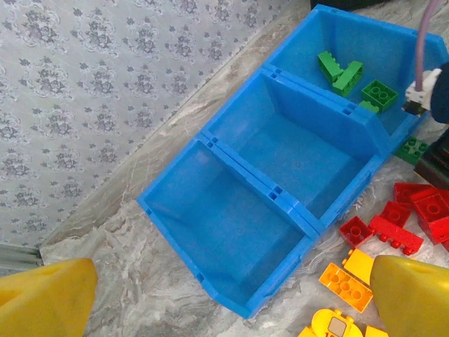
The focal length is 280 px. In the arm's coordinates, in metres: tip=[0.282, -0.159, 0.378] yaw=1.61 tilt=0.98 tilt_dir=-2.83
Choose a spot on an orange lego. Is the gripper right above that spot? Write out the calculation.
Orange lego: at (335, 279)
Going straight down, the gripper lands at: (325, 304)
Offset right in the picture ≈ 0.020 m
Offset up in the picture ≈ 0.031 m
Picture right, in the arm's axes = (cos(yaw), sin(yaw)) = (cos(1.61), sin(1.61)) = (-0.039, 0.999)
Picture up, in the arm's axes = (-sin(yaw), cos(yaw)) = (-0.999, -0.039)
Move = offset right * picture right + offset up * picture up = 0.020 * (-0.039, 0.999) + 0.031 * (-0.999, -0.039) = (-0.032, 0.019) m
New position = tip + move = (0.282, -0.159) + (-0.032, 0.019) = (0.250, -0.140) m
Distance to move = sqrt((-0.032)^2 + 0.019^2) = 0.037 m
Lined up (within 0.02 m)? 0.037 >= 0.02, so no
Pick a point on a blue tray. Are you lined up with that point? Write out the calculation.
Blue tray: at (290, 151)
Going straight down, the gripper lands at: (325, 304)
Offset right in the picture ≈ -0.021 m
Offset up in the picture ≈ 0.250 m
Picture right, in the arm's axes = (cos(yaw), sin(yaw)) = (cos(1.61), sin(1.61)) = (-0.039, 0.999)
Picture up, in the arm's axes = (-sin(yaw), cos(yaw)) = (-0.999, -0.039)
Move = offset right * picture right + offset up * picture up = -0.021 * (-0.039, 0.999) + 0.250 * (-0.999, -0.039) = (-0.249, -0.031) m
New position = tip + move = (0.282, -0.159) + (-0.249, -0.031) = (0.033, -0.190) m
Distance to move = sqrt((-0.249)^2 + (-0.031)^2) = 0.251 m
Lined up (within 0.02 m)? 0.251 >= 0.02, so no
